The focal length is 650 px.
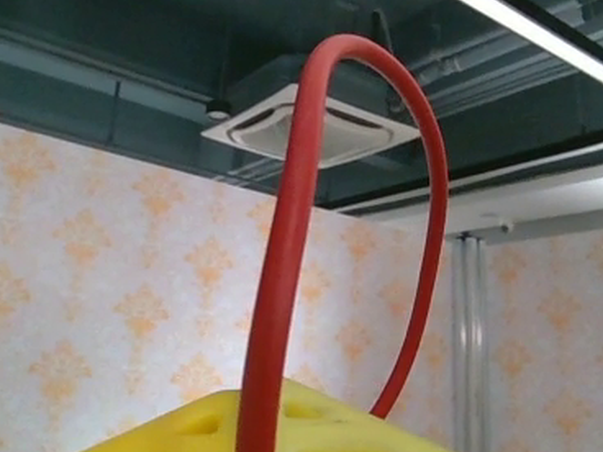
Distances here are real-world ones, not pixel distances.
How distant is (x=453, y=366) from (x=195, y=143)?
3.488m

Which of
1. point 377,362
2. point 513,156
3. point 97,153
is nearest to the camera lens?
point 97,153

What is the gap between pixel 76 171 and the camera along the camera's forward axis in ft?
1.999

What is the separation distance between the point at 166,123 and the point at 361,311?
3.474m

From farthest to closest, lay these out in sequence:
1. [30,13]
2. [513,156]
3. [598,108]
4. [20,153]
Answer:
[513,156] > [598,108] > [30,13] > [20,153]

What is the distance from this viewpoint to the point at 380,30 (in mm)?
3465

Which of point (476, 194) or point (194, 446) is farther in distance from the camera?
point (476, 194)

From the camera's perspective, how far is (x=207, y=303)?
2.249 ft

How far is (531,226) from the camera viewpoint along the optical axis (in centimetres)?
485.8

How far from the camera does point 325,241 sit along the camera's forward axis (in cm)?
79.7

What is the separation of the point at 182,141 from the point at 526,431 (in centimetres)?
354.1

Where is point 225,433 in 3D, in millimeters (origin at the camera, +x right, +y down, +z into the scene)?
(-9, 24, 77)

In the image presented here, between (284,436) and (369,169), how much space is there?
464.7 cm

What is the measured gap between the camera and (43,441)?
0.564 metres

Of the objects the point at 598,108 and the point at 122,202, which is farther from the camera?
the point at 598,108

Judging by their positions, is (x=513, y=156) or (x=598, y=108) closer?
(x=598, y=108)

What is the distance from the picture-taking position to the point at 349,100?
3356mm

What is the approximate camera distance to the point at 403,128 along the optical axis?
353.0 cm

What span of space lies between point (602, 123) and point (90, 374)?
3.245 metres

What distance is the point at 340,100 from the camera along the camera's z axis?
3.311 meters

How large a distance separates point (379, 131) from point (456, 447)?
2801 millimetres

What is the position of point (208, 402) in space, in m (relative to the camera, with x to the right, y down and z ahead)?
(-0.012, 0.023, 0.085)

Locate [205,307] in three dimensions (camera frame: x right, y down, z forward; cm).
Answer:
(-10.2, 8.5, 68.4)
